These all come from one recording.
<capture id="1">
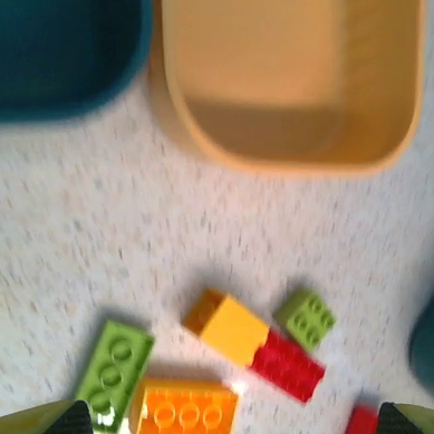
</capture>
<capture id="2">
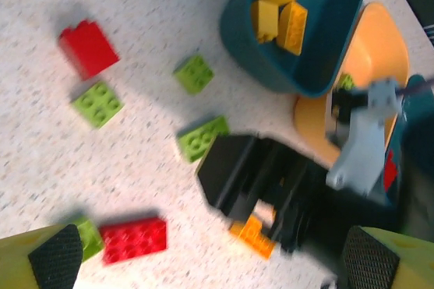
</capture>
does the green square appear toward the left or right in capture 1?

right

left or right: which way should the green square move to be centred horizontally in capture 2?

right

